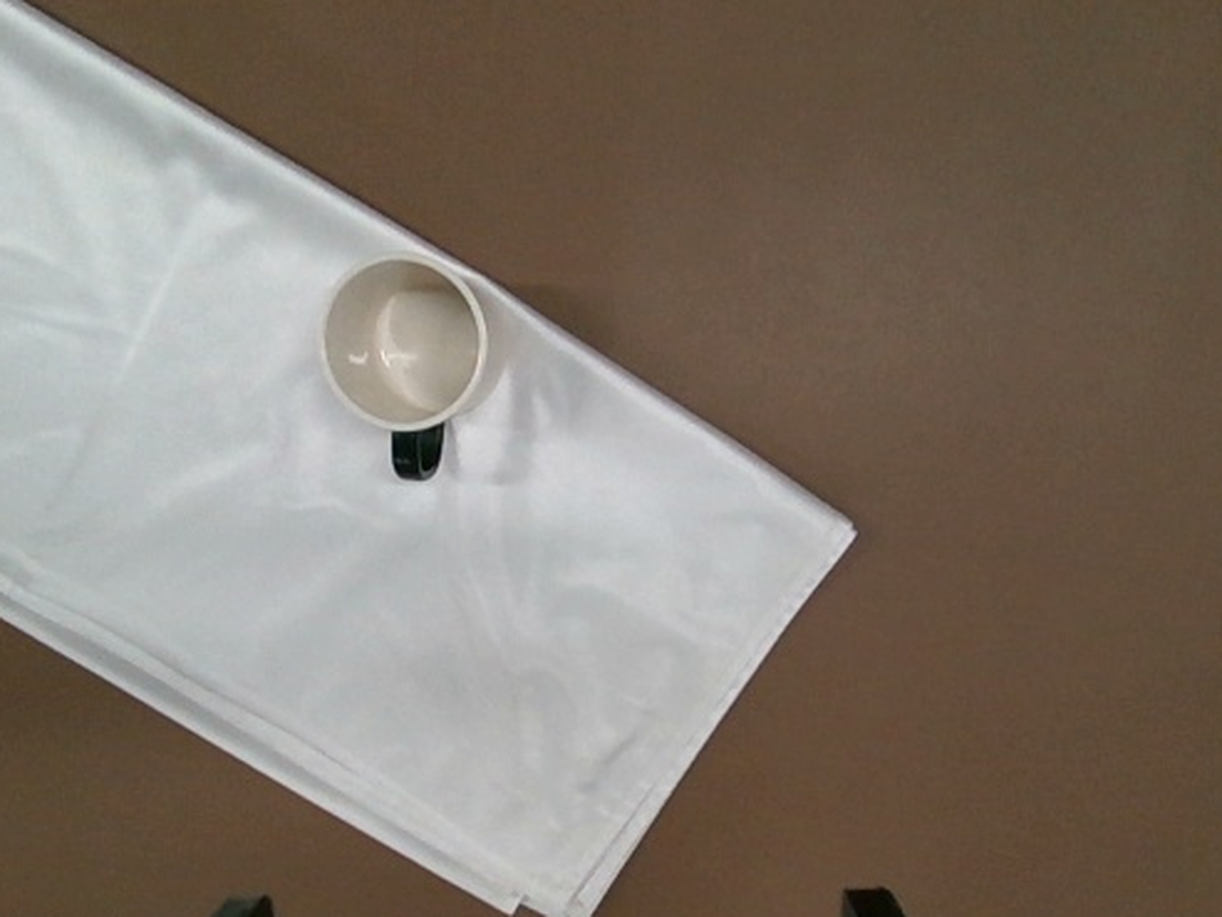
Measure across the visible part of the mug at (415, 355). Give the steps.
Physical size ≈ 10.1 cm
Endpoints: (349, 405), (480, 308)
Size in the image = √((480 − 349)² + (405 − 308)²) = 163 px
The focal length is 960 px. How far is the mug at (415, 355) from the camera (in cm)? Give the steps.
Depth = focal length × physical size / size in the image = 960 × 10.1 / 163 = 59.5 cm
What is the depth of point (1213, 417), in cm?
58.3
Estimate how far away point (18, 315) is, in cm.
60.8
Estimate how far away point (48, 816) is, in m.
0.665
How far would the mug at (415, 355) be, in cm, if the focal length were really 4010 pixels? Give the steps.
Depth = focal length × physical size / size in the image = 4010 × 10.1 / 163 = 248.5 cm
